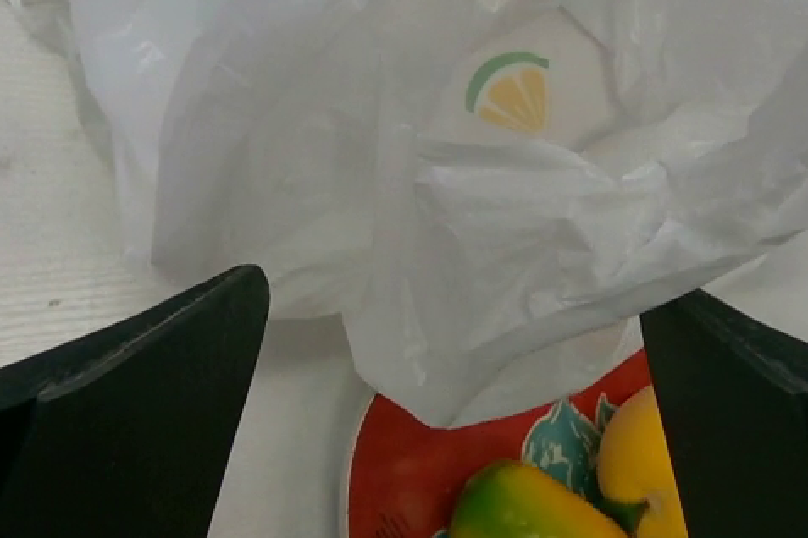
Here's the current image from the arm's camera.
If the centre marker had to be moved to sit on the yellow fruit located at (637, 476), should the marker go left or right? right
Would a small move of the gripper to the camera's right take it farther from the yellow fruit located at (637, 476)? no
